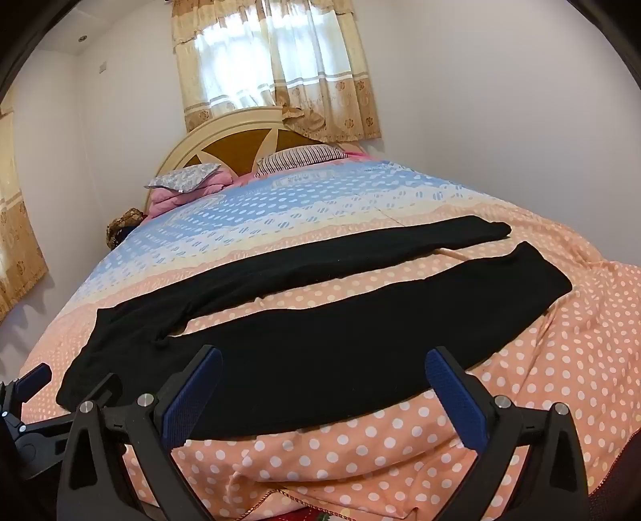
Along the viewing direction, how far away is the pants seen at (321, 353)?
Answer:
Approx. 10 inches
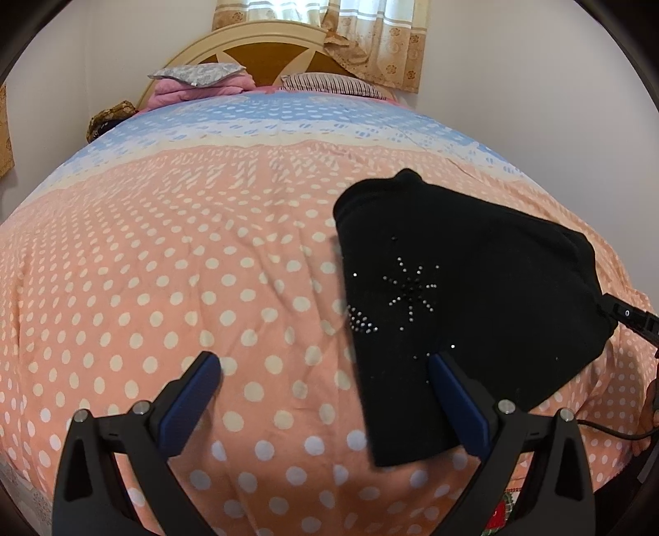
Along the viewing direction, how far away is the starburst seen at (411, 288)?
Answer:
Approx. 5 inches
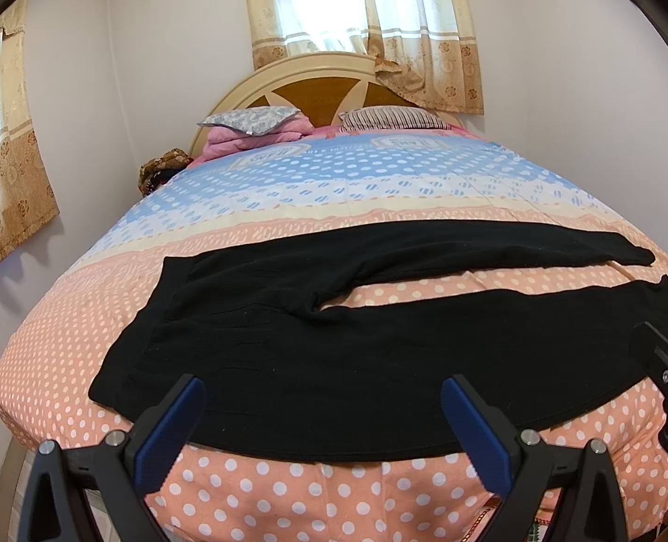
Along the viewing direction, how far away is the polka-dot cover seen at (330, 504)?
Answer:
Approx. 6 inches
